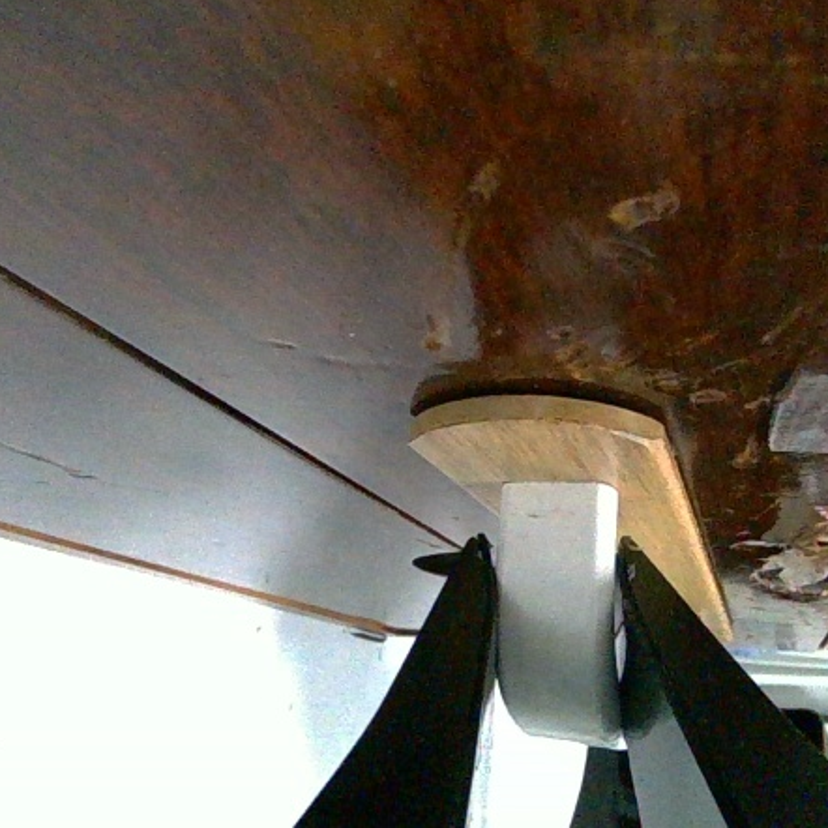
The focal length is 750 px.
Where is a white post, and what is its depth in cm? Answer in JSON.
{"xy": [557, 604], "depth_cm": 8.8}
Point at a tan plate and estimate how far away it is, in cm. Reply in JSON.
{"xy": [574, 454], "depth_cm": 8.1}
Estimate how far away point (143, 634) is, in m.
0.23
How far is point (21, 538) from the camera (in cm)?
18.4
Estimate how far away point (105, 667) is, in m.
0.21
